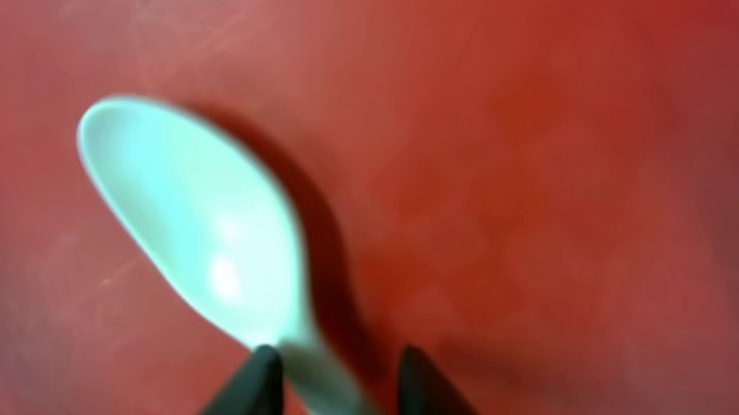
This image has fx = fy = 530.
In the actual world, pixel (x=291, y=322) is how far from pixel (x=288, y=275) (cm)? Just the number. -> 1.0
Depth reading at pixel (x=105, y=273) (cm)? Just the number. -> 11.6
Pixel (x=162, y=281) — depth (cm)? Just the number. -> 11.4
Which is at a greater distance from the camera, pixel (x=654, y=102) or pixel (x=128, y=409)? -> pixel (x=128, y=409)
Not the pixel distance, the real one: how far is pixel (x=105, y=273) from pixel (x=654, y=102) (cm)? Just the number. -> 11.5
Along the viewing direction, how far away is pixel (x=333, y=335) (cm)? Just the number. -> 10.8
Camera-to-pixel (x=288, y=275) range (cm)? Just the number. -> 10.1
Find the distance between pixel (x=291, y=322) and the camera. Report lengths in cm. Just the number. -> 10.4
